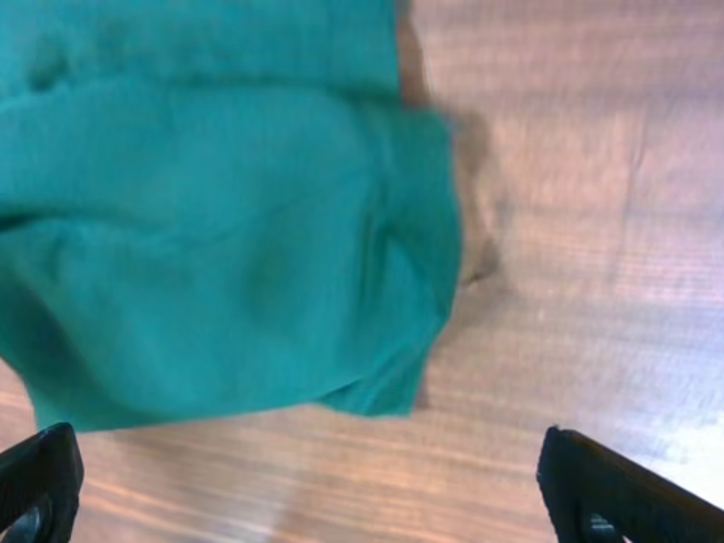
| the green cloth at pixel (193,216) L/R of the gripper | left |
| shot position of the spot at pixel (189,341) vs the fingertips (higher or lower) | higher |
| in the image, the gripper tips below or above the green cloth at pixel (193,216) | below |
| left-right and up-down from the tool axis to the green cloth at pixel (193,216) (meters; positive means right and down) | [-0.091, 0.037] |
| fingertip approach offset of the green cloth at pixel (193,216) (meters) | 0.256 |
